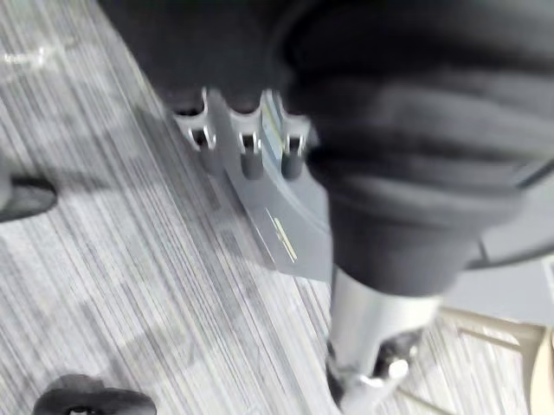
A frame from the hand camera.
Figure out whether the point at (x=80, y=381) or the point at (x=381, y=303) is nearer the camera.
the point at (x=381, y=303)

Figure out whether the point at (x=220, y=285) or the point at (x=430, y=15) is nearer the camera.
the point at (x=430, y=15)

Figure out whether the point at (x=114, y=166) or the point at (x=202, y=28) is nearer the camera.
the point at (x=202, y=28)

